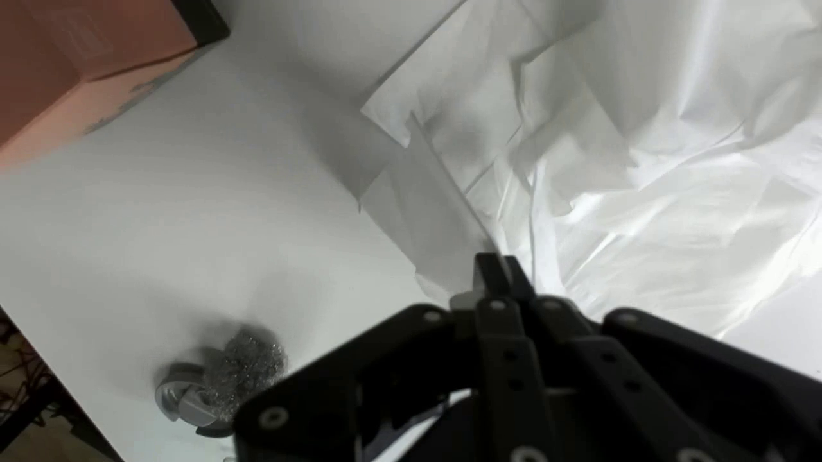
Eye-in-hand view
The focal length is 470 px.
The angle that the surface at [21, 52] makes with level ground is 3°.
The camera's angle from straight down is 32°.
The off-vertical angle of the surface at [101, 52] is 6°.
